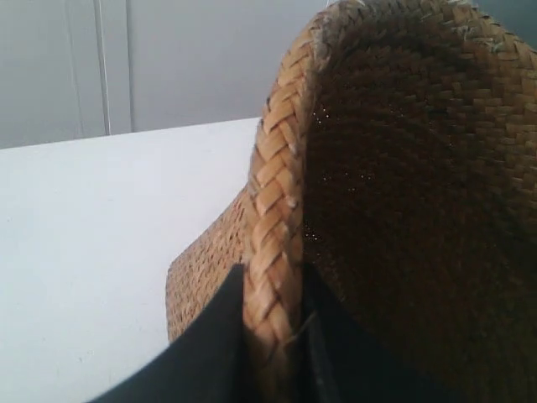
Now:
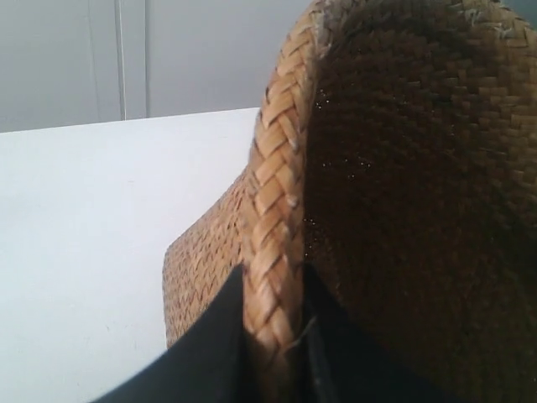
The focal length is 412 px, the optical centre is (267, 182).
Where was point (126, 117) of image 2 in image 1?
[111, 131]
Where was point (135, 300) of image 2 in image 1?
[113, 329]
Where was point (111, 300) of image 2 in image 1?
[86, 329]
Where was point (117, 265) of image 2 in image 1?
[93, 291]
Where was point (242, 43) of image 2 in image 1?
[228, 54]
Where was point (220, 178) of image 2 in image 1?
[204, 193]
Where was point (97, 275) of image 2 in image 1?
[72, 303]
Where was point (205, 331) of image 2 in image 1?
on the gripper
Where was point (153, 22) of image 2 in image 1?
[135, 35]
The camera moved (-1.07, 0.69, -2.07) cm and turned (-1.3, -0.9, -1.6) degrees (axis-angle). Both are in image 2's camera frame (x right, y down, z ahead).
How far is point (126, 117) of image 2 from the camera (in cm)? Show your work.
Match in image 1: (111, 131)
Lens distortion: small
Corrected for the turn = (111, 131) rotated by (1.3, 0.9, 1.6) degrees = (119, 118)
Disparity in x = 119 - 126 = -7 px, too small to triangulate
Depth by eye ≈ 104.5 cm
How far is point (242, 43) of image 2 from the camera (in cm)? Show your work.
Match in image 1: (228, 54)
Lens distortion: small
Corrected for the turn = (228, 54) rotated by (1.3, 0.9, 1.6) degrees = (238, 43)
Disparity in x = 238 - 242 = -4 px, too small to triangulate
Depth by eye ≈ 105.6 cm
